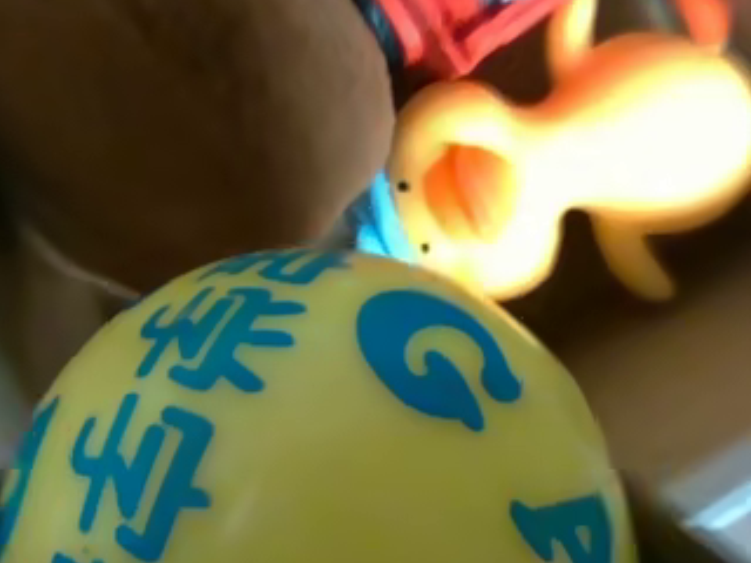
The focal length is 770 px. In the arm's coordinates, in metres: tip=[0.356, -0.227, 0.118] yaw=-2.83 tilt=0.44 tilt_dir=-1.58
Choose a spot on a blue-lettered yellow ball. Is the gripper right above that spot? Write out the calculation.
Blue-lettered yellow ball: pixel (308, 463)
Where the gripper would land: (232, 318)
Error right in the picture ≈ -0.005 m (measured in the arm's xy plane; from this camera angle, the point appears right of the landing spot)
Error up in the picture ≈ 0.015 m (measured in the arm's xy plane; from this camera angle, the point appears below the landing spot)
Picture right, in the arm's axes = (cos(yaw), sin(yaw)) = (cos(-2.83), sin(-2.83)) = (-0.952, -0.307)
Picture up, in the arm's axes = (-sin(yaw), cos(yaw)) = (0.307, -0.952)
Move = error right × picture right + error up × picture up = -0.005 × (-0.952, -0.307) + 0.015 × (0.307, -0.952) = (0.009, -0.013) m
Target = tip + move = (0.356, -0.227) + (0.009, -0.013) = (0.365, -0.240) m
Length of the move = √(0.009² + (-0.013)²) = 0.016 m
Lined up (within 0.02 m)? 0.016 < 0.02, so yes
